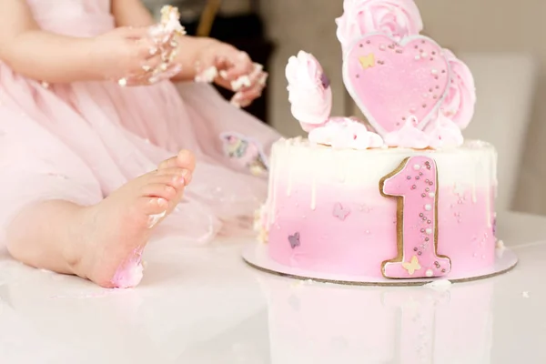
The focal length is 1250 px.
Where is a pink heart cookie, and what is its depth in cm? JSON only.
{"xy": [396, 79], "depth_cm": 97.5}
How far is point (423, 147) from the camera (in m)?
0.950
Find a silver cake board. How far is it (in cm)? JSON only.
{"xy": [276, 267], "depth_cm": 97.7}
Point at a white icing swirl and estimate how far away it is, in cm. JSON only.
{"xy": [308, 91], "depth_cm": 96.8}
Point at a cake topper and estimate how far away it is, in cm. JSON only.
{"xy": [415, 220], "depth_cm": 93.4}
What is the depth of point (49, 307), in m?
0.888
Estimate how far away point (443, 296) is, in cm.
91.1
